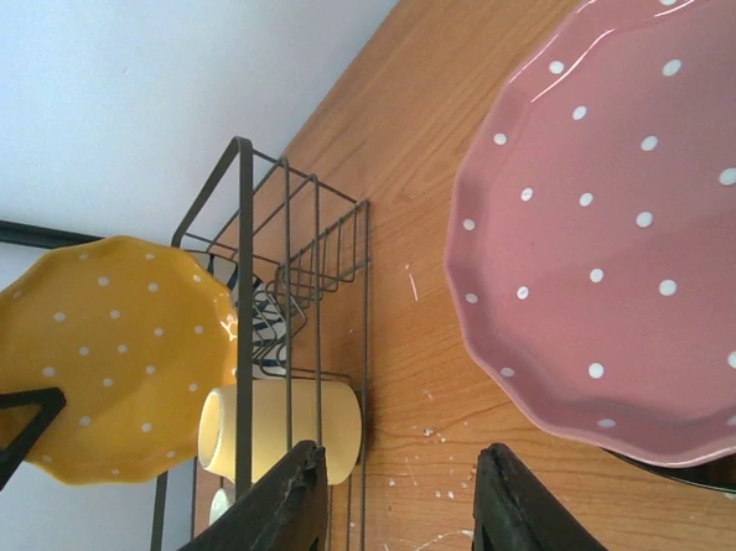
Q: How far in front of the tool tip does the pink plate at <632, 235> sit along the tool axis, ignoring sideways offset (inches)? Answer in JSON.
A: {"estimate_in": 4.7}
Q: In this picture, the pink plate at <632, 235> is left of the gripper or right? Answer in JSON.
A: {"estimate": "right"}
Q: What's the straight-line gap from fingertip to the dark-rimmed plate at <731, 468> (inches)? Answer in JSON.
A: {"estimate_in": 5.2}
